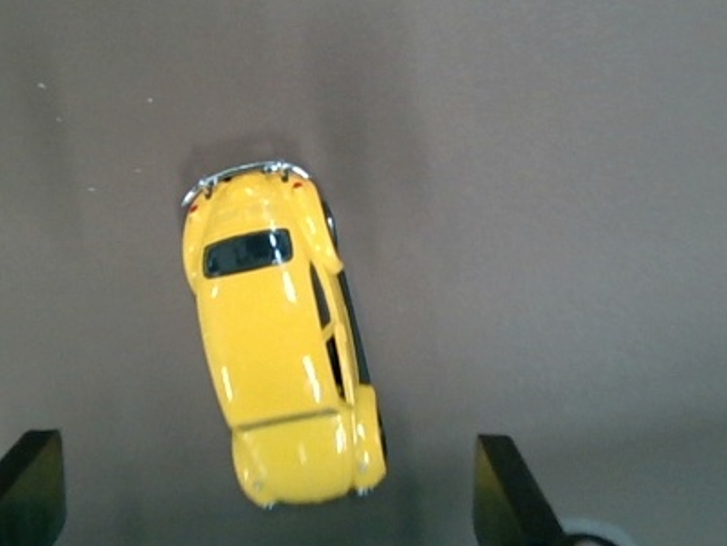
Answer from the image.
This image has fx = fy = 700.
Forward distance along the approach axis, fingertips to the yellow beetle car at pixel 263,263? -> Only counting the approach direction, the yellow beetle car at pixel 263,263 is forward of the fingertip plane by 1.4 inches.
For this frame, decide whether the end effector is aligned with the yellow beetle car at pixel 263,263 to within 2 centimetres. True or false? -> false
